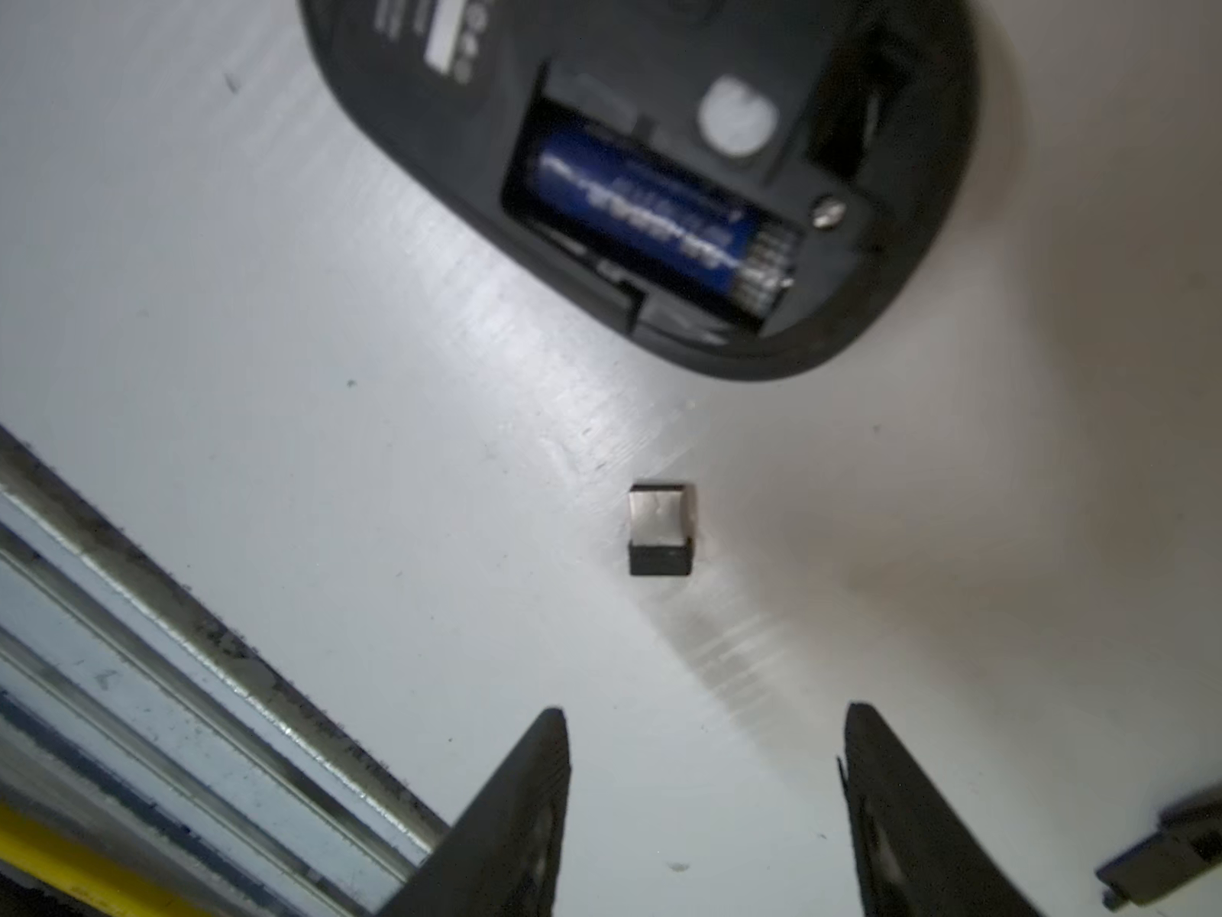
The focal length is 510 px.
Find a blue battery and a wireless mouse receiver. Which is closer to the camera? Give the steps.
Blue battery: at (651, 215), depth ≈ 7.9 cm
Wireless mouse receiver: at (662, 527), depth ≈ 11.3 cm
Compare the depths: 7.9 < 11.3
Closer to the camera: blue battery
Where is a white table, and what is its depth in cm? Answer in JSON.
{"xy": [1065, 475], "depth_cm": 10.9}
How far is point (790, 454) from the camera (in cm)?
11.1
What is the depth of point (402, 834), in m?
0.153
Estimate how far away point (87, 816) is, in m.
0.156
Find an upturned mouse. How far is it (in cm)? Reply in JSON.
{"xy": [396, 120], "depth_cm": 7.7}
